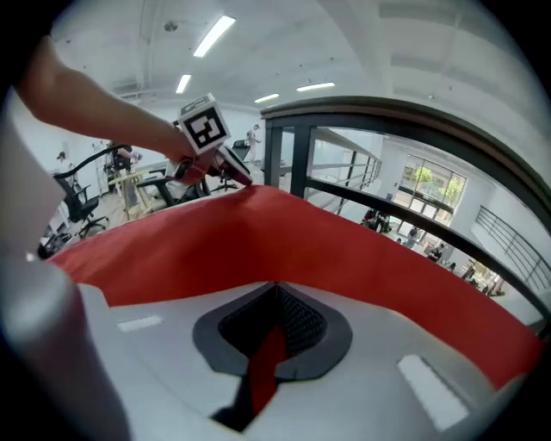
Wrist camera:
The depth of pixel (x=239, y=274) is 13.0 cm.
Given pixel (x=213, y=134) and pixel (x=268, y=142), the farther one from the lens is pixel (x=268, y=142).
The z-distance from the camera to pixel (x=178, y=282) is 11.2 cm.
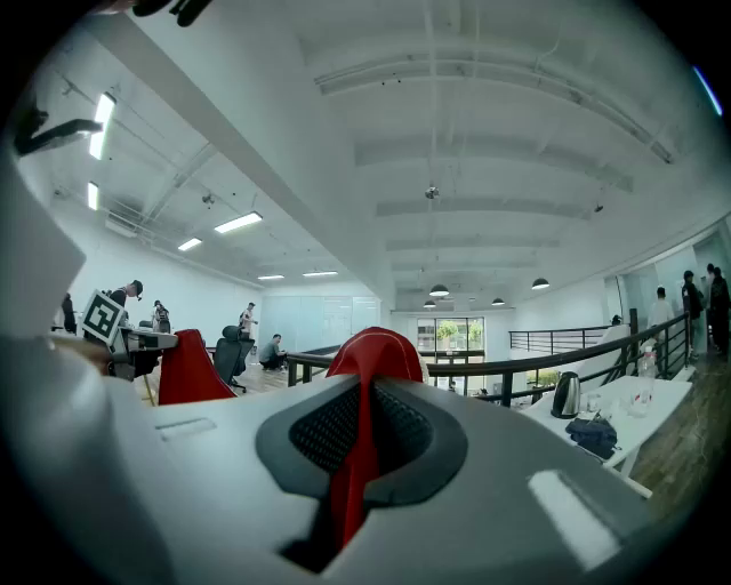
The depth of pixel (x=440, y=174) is 249.9 cm.
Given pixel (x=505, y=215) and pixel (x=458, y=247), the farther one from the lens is pixel (x=458, y=247).
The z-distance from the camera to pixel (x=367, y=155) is 221.6 cm.
